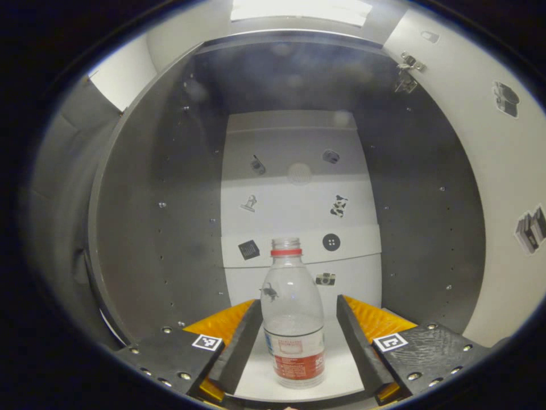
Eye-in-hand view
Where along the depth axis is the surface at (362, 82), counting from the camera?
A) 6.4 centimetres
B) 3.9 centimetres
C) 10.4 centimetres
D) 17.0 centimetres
A
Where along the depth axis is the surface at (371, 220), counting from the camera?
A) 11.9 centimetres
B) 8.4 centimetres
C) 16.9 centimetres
B
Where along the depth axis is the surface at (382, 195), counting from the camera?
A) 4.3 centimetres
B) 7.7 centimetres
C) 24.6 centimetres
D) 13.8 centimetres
B
